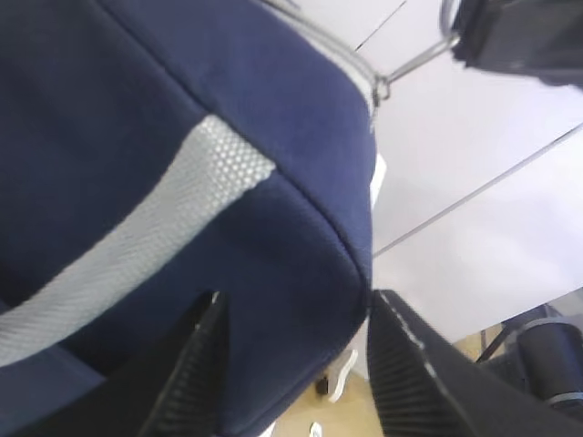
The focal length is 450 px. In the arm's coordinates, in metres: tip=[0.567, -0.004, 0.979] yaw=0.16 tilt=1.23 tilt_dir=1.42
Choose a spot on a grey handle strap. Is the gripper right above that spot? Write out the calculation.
Grey handle strap: at (137, 237)
Spot straight below the gripper: (300, 321)
Error right in the picture ≈ -0.044 m
Error up in the picture ≈ 0.017 m
Picture right, in the arm's axes = (cos(yaw), sin(yaw)) = (cos(0.16), sin(0.16)) = (0.987, 0.159)
Picture up, in the arm's axes = (-sin(yaw), cos(yaw)) = (-0.159, 0.987)
Move = error right × picture right + error up × picture up = -0.044 × (0.987, 0.159) + 0.017 × (-0.159, 0.987) = (-0.046, 0.010) m
Target = tip + move = (0.567, -0.004) + (-0.046, 0.010) = (0.521, 0.006) m
Length of the move = √((-0.046)² + 0.010²) = 0.047 m
Lined up (within 0.02 m)? 0.047 ≥ 0.02, so no
